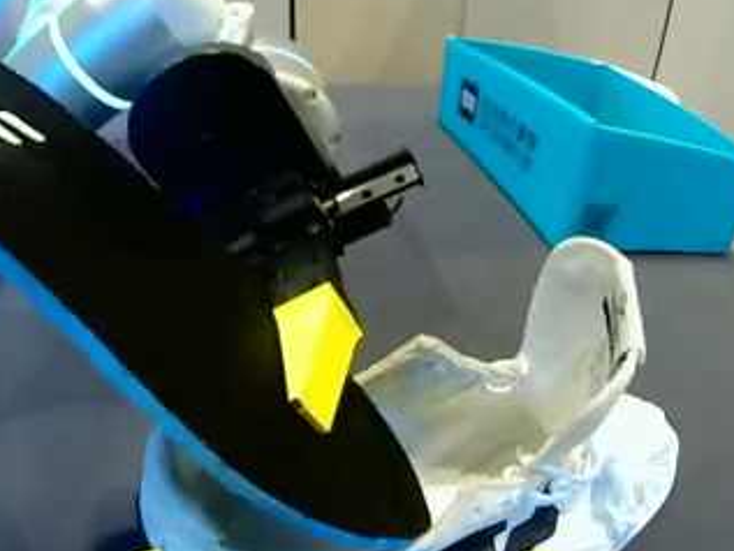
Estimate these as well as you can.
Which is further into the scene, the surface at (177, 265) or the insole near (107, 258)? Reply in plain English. Of the surface at (177, 265) and the insole near (107, 258), the more distant from the viewpoint is the surface at (177, 265).
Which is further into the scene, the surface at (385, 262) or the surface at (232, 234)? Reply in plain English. Of the surface at (385, 262) and the surface at (232, 234), the more distant from the viewpoint is the surface at (385, 262).
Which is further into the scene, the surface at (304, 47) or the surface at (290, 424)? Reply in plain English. Of the surface at (304, 47) and the surface at (290, 424), the more distant from the viewpoint is the surface at (304, 47).
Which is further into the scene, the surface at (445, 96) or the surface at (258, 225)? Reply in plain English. Of the surface at (445, 96) and the surface at (258, 225), the more distant from the viewpoint is the surface at (445, 96).
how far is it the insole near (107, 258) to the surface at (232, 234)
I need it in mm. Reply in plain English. The 3D distance between the insole near (107, 258) and the surface at (232, 234) comes to 109 mm.
